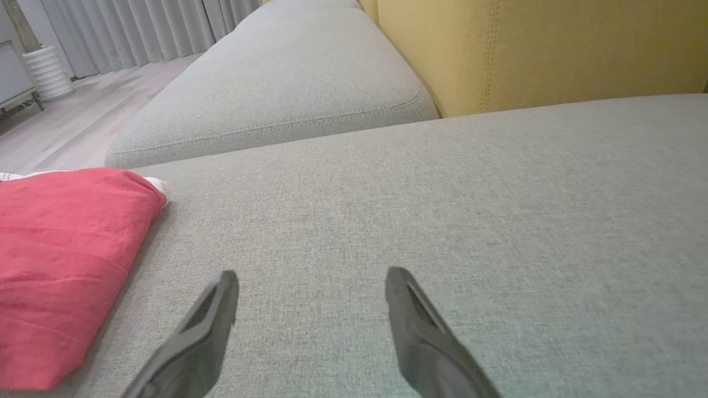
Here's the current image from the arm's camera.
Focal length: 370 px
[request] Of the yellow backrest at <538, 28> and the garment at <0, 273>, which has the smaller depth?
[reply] Looks like the garment.
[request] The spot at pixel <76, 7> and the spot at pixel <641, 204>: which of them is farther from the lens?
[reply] That's the spot at pixel <76, 7>.
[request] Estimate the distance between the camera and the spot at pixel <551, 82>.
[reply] About 49.4 cm.
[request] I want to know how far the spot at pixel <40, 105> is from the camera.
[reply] 253.6 cm from the camera.
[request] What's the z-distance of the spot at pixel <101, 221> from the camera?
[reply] Estimated at 21.3 cm.
